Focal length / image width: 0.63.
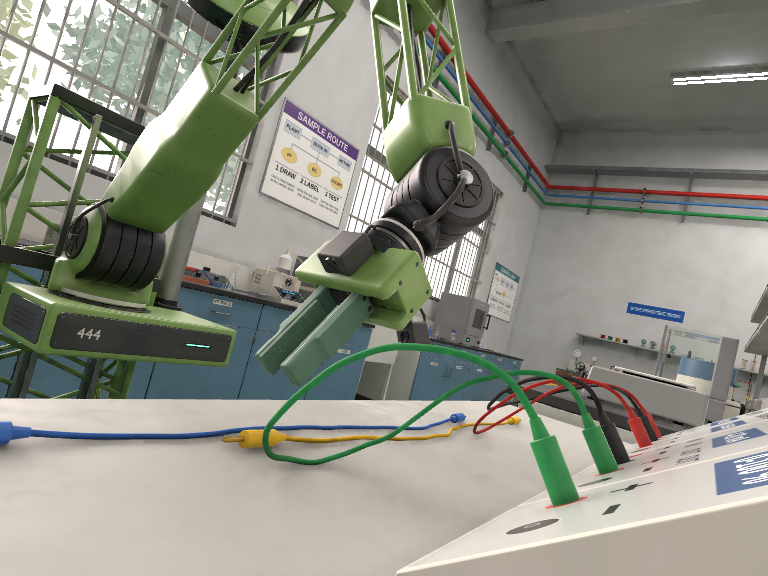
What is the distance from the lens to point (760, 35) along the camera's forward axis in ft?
17.756

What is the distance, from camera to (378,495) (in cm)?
34.0

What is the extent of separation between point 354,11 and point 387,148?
170.71 inches

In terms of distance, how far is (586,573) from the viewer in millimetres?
140

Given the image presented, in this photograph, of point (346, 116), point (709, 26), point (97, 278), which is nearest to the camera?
point (97, 278)

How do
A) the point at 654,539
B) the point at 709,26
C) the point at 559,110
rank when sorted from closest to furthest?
the point at 654,539, the point at 709,26, the point at 559,110

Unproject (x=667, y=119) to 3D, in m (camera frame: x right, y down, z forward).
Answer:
(4.399, -2.615, 7.560)

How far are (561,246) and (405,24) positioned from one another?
8549mm

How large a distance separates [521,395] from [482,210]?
0.253 m

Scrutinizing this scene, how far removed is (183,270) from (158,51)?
8.344 ft

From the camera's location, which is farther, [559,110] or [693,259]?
[559,110]

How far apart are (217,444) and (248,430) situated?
24 millimetres

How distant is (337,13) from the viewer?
714 millimetres

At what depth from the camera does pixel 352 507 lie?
308mm

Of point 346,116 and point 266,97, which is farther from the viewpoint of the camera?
point 346,116

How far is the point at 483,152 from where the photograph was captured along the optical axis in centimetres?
664.1

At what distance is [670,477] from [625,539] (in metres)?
0.096

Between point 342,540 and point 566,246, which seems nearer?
point 342,540

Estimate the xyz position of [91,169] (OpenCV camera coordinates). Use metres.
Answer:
(-1.681, -0.681, 2.799)

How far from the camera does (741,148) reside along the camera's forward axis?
23.931 feet

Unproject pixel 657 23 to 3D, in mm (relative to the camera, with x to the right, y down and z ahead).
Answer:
(3159, -3055, 5627)

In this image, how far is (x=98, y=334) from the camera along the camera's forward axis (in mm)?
792

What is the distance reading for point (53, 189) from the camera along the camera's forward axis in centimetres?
263.8
